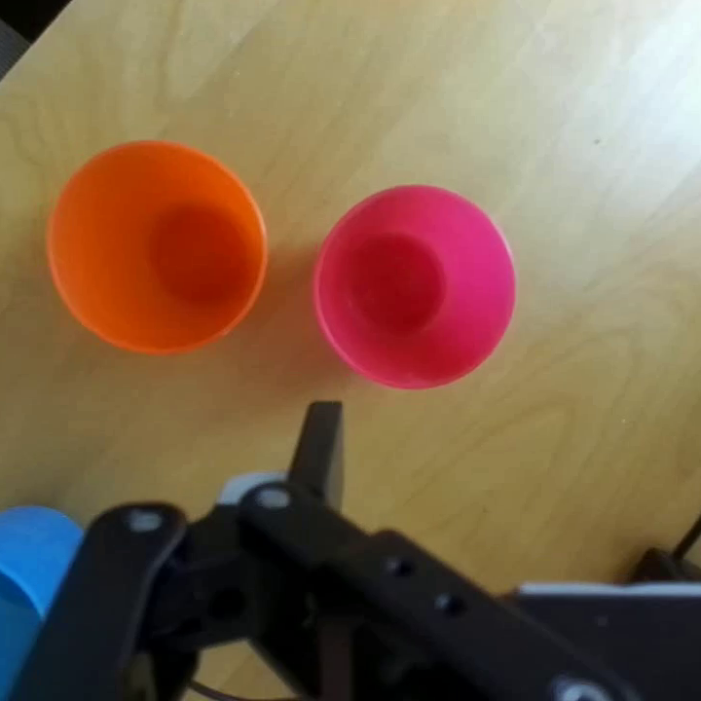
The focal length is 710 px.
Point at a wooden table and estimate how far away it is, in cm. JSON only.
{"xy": [649, 321], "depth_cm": 36.6}
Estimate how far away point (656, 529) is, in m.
0.38
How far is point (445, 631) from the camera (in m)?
0.08
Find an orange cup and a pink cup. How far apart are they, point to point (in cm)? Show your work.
Orange cup: at (158, 249), depth ≈ 33.4 cm
Pink cup: at (415, 286), depth ≈ 34.3 cm
Difference in the image plane ≈ 12.1 cm
Depth difference = 34.3 − 33.4 = 0.9 cm
Total distance = √(difference in the image plane² + depth difference²) = √(12.1² + 0.9²) = 12.1 cm
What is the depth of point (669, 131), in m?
0.35
